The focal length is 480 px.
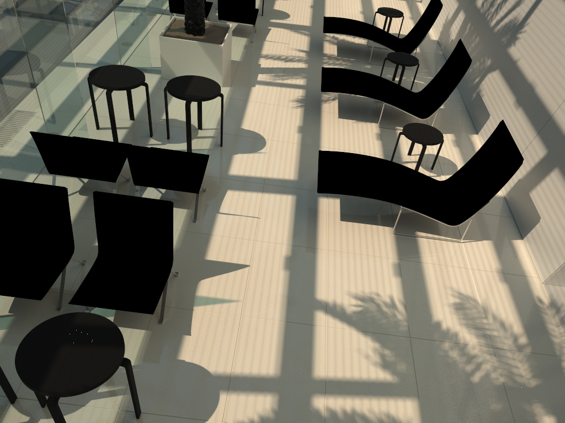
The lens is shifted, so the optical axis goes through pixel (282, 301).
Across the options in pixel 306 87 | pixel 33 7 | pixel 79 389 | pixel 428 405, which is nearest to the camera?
pixel 79 389

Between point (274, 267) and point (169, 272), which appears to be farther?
point (274, 267)

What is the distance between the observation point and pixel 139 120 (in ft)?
22.6

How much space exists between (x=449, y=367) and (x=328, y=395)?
122 centimetres

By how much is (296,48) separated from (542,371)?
7795mm

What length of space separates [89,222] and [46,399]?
225 cm

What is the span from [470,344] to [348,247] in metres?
1.70

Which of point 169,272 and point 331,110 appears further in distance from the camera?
point 331,110

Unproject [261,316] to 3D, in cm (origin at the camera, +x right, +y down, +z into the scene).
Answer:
(-20, 15, 462)

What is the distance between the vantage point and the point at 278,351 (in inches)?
171

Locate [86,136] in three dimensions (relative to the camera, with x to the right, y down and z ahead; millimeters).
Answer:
(-2374, -2001, 5839)

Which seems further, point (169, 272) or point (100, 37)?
point (100, 37)

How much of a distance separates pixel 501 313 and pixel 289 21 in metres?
8.58

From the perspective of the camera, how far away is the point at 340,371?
428 cm

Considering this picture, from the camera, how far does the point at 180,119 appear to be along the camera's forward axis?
7038 mm

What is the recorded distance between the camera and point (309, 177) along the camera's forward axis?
6.38m

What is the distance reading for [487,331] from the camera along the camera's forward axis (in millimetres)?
4810

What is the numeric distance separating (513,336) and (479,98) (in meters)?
5.08

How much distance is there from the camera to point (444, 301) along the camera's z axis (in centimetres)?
505

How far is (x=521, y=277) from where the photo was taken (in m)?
5.44

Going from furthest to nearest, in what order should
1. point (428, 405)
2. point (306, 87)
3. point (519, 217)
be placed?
point (306, 87) → point (519, 217) → point (428, 405)

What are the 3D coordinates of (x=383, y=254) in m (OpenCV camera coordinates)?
(1.15, -0.53, 5.46)

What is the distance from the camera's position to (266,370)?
4.20m
